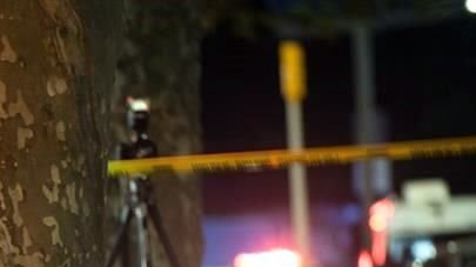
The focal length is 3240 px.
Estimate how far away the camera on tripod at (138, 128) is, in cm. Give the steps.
Edges: (138, 97), (138, 159)
Actual size ≈ 28.4 cm
Apparent size = 159 - 97 = 62 px
Distance = focal length · actual size / apparent size = 3240 · 28.4 / 62 = 1484.1 cm
